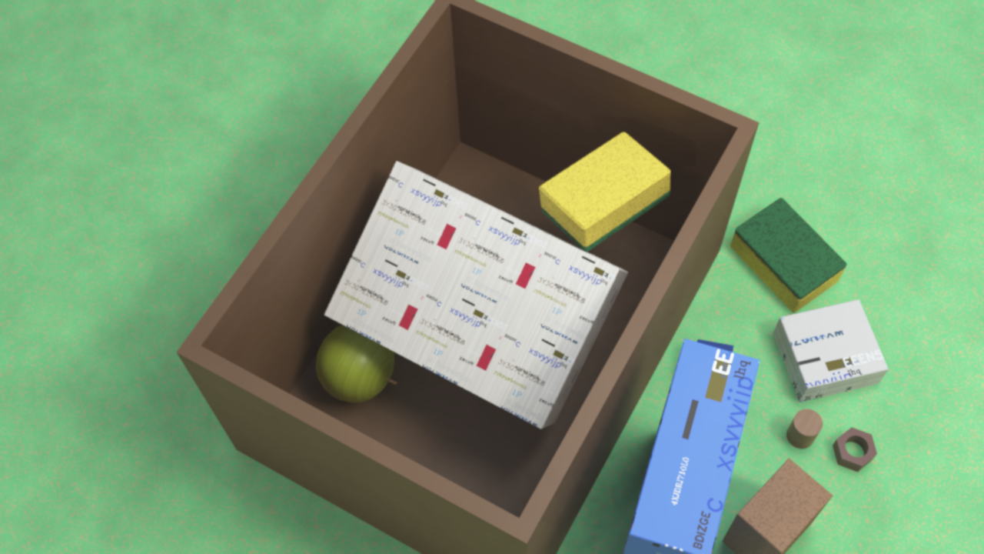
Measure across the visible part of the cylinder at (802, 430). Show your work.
True span ≈ 3.8 cm
Edge pixels: (793, 446), (815, 411)
Span in pixels = sqrt((815 - 793)^2 + (446 - 411)^2) = 41 px
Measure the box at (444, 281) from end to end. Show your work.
True span ≈ 21.8 cm
Edge pixels: (359, 240), (588, 352)
Span in pixels = sqrt((588 - 359)^2 + (352 - 240)^2) = 255 px
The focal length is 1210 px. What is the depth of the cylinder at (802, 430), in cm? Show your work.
Depth = focal length * true span / span in pixels = 1210 * 3.8 / 41 = 112.1 cm
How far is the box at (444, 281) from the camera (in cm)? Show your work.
Depth = focal length * true span / span in pixels = 1210 * 21.8 / 255 = 103.4 cm
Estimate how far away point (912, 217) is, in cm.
120.7
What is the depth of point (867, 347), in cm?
110.5
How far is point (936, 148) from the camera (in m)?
1.24
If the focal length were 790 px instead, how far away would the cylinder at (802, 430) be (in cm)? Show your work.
Depth = focal length * true span / span in pixels = 790 * 3.8 / 41 = 73.2 cm
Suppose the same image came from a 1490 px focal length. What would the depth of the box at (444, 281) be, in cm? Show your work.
Depth = focal length * true span / span in pixels = 1490 * 21.8 / 255 = 127.4 cm
